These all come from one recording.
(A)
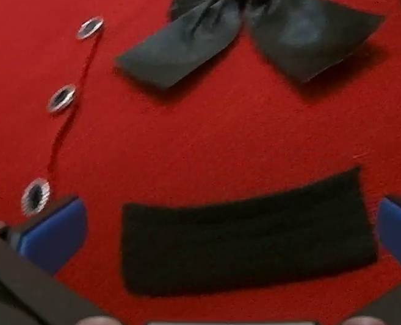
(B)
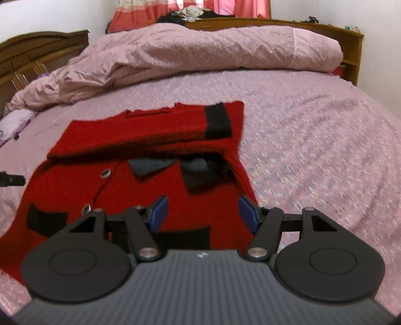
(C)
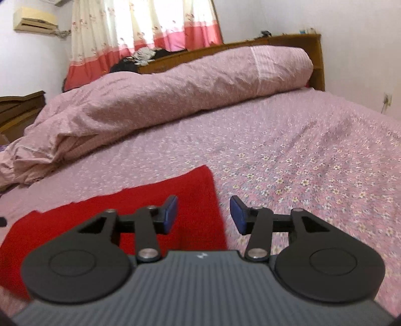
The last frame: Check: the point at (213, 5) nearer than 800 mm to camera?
no
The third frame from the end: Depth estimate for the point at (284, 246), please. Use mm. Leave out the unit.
197
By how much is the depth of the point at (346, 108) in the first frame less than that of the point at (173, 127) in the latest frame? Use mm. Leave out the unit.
347
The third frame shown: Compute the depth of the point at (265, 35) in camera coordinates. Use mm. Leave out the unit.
2039
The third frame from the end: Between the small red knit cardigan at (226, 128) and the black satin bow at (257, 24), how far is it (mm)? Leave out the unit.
80
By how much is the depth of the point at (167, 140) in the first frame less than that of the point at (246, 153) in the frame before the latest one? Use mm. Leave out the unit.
43
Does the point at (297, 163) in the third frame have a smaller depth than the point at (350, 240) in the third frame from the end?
no
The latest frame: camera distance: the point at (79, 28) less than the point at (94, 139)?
no
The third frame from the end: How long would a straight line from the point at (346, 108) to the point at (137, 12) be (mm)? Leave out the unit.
180
